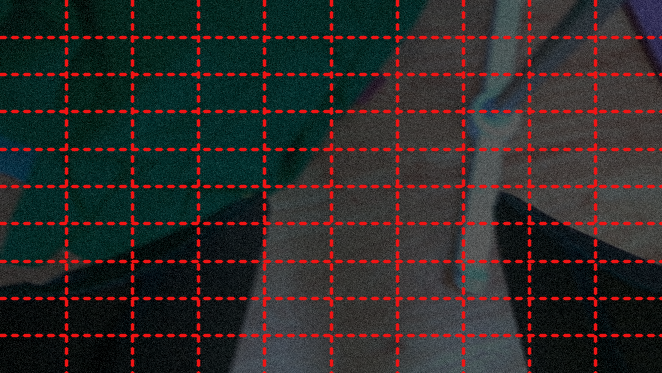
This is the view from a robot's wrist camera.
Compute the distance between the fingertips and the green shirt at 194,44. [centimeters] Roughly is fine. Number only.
23
